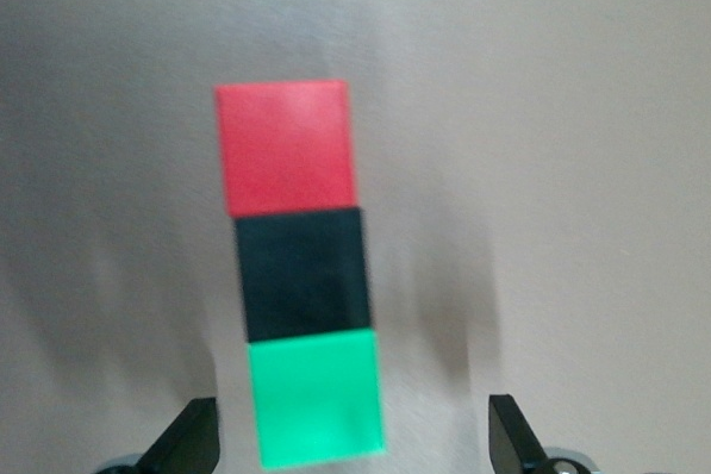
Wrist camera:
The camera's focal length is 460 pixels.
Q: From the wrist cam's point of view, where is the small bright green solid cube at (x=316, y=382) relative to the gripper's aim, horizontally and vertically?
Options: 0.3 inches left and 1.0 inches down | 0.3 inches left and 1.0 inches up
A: 0.3 inches left and 1.0 inches up
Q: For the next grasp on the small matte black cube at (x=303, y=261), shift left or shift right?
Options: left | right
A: left
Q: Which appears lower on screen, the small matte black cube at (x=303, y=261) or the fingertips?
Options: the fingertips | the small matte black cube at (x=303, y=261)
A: the fingertips
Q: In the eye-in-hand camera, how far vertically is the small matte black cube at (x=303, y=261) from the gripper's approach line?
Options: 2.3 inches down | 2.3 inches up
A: 2.3 inches up
